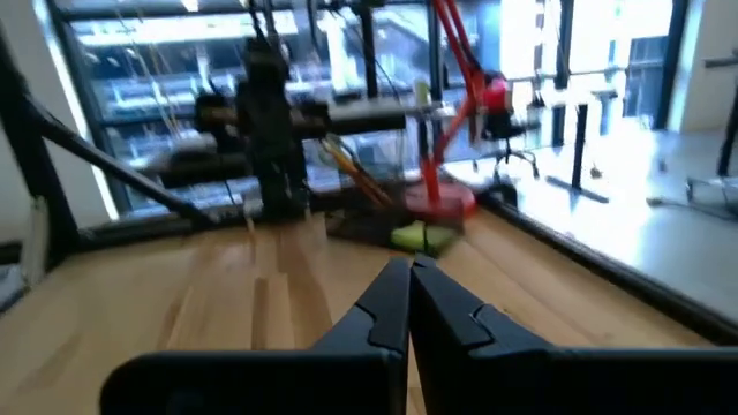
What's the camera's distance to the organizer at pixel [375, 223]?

24.2 in

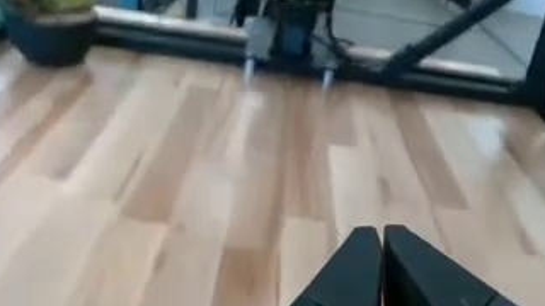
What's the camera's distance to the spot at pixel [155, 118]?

23.8 in

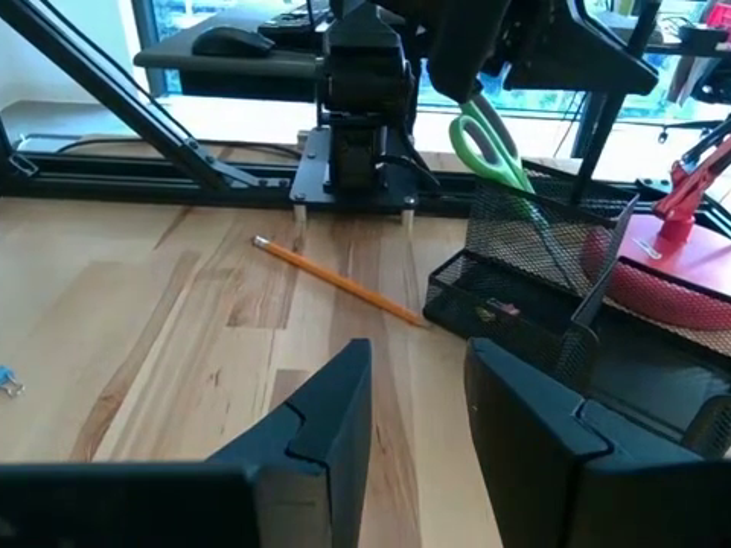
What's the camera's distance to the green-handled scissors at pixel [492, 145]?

13.7 in

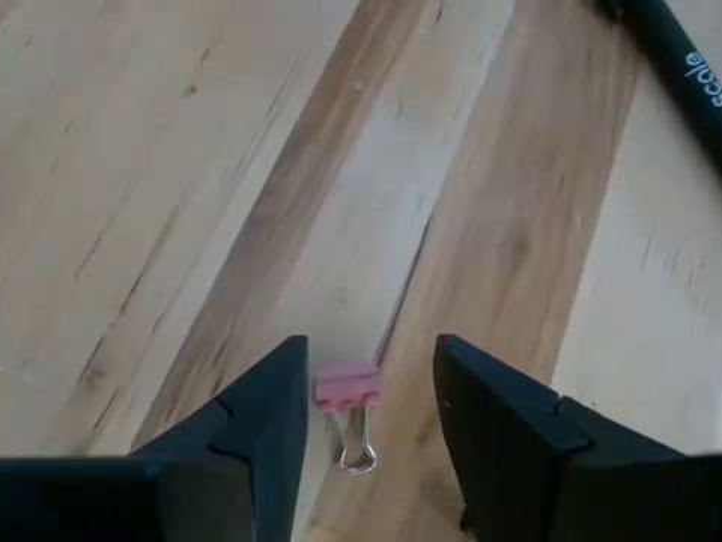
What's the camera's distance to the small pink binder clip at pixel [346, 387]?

4.7 in

